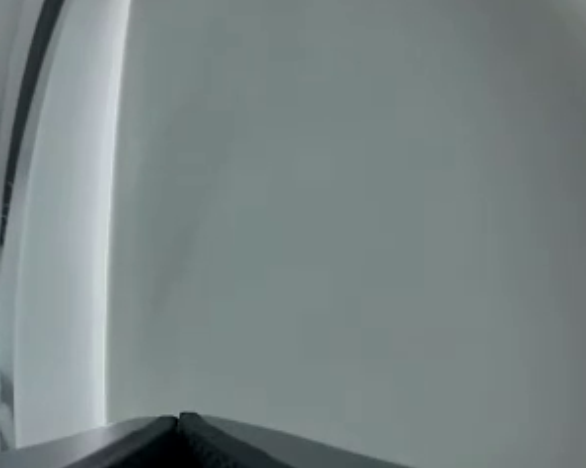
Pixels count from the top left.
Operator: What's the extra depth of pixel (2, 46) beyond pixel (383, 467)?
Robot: 111.7 cm.
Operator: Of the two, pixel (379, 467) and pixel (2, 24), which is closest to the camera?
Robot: Pixel (379, 467).
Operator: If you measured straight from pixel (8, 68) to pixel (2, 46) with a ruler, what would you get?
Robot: 17.3 cm.
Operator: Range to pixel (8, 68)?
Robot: 131.6 cm.
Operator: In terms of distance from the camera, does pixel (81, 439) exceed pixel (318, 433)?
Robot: No.
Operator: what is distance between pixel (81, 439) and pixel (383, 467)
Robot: 8.8 cm.
